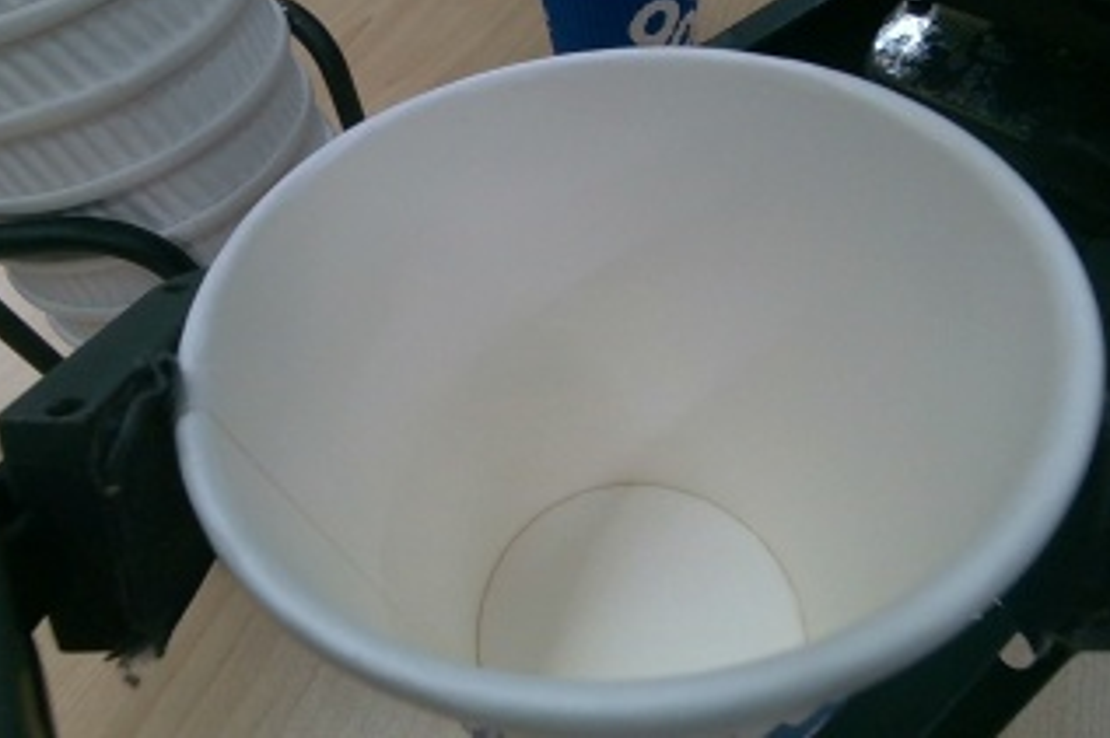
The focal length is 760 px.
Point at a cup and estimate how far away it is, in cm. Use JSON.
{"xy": [642, 386], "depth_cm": 13.0}
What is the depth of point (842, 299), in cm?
9.5
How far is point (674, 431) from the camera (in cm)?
13.5
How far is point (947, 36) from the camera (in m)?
0.121
